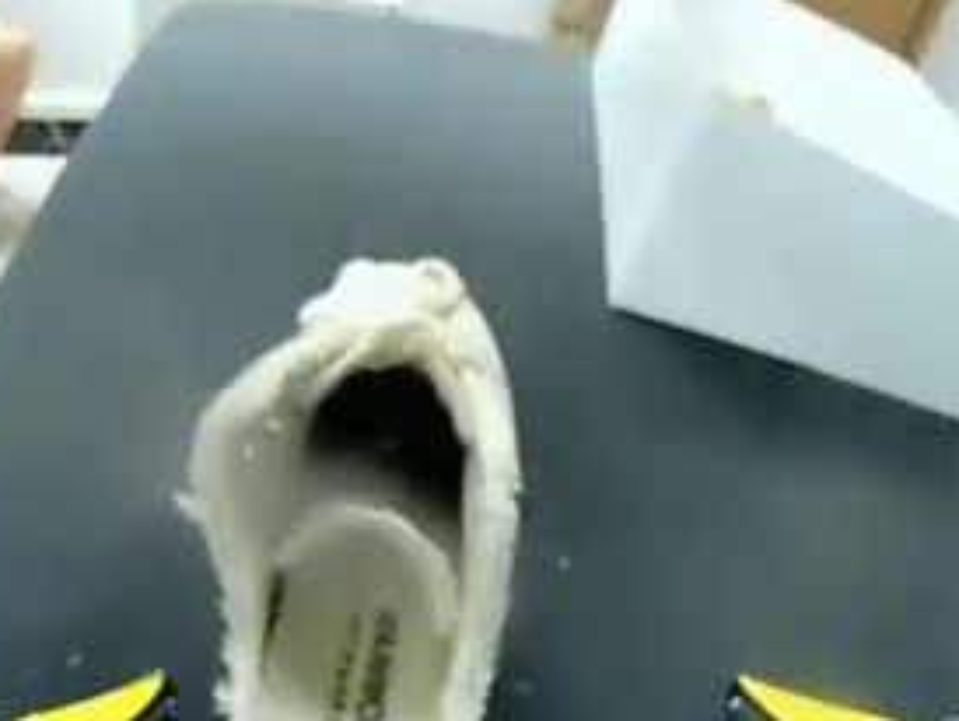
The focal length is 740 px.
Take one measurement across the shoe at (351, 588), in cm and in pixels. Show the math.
Actual size ≈ 7.9 cm
Edge pixels: (218, 588), (509, 588)
Size in the image = 509 − 218 = 291 px
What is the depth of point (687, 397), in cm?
39.2
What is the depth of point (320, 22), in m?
0.602
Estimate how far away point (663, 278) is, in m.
0.406
